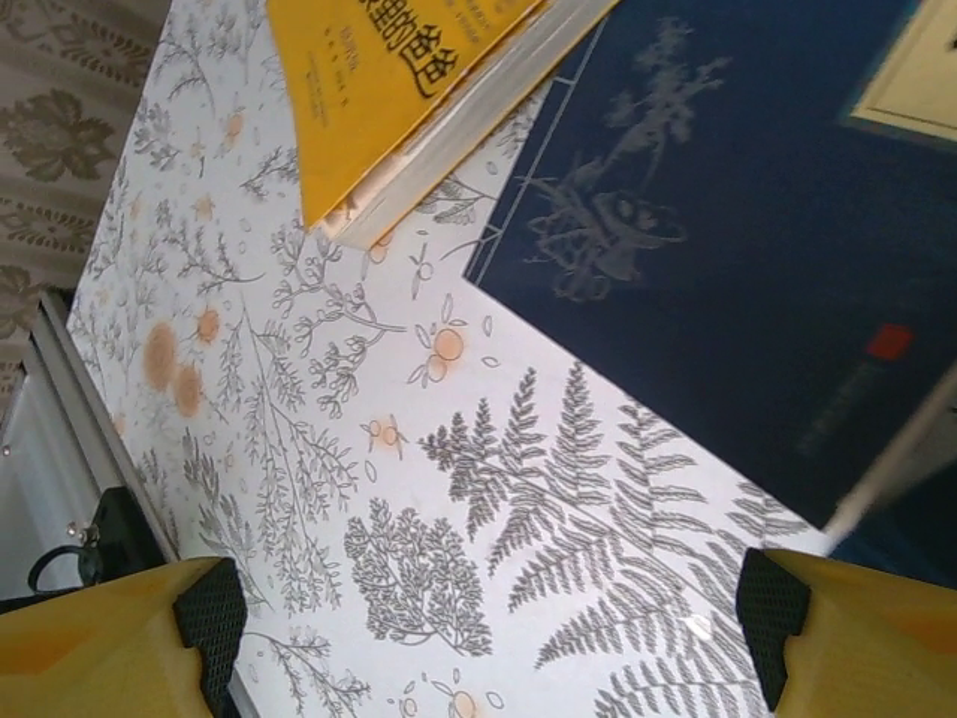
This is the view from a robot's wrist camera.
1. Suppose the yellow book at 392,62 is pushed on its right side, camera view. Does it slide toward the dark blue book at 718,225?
no
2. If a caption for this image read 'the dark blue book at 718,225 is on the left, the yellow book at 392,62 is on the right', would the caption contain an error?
yes
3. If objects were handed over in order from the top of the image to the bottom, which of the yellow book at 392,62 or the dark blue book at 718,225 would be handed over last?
the dark blue book
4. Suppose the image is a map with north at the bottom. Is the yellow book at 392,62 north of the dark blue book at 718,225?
no
